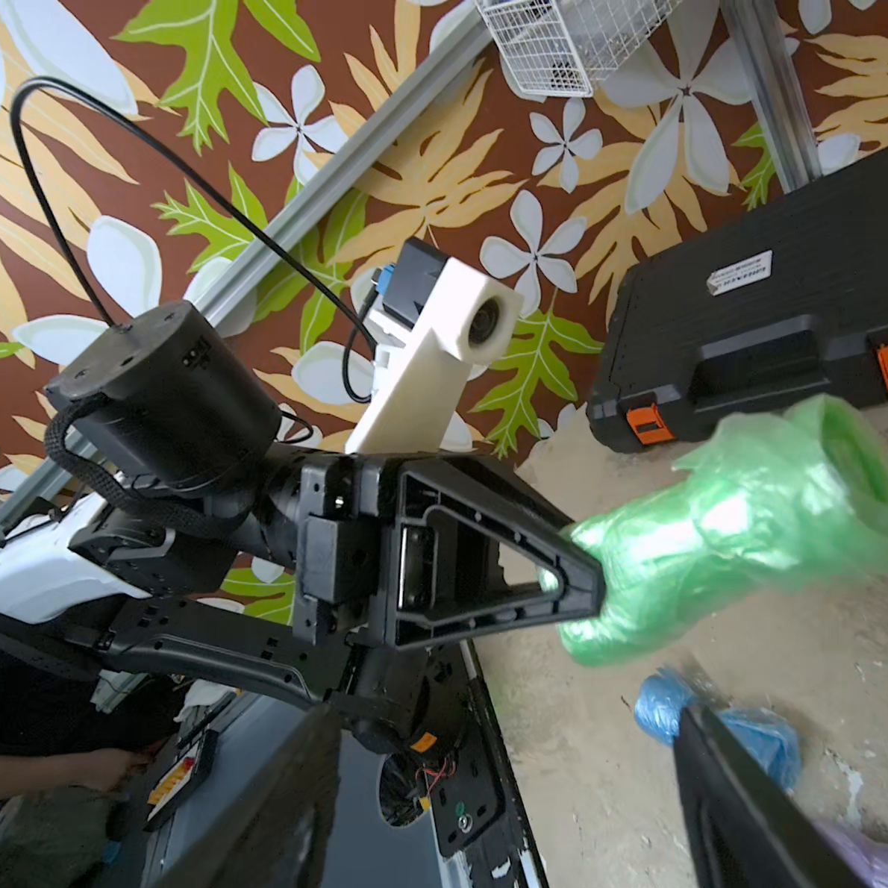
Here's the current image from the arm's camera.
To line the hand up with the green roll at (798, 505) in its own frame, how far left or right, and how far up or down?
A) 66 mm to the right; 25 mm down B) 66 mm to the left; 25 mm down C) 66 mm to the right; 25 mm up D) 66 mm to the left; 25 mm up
C

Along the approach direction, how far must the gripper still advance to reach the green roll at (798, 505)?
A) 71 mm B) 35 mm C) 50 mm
B

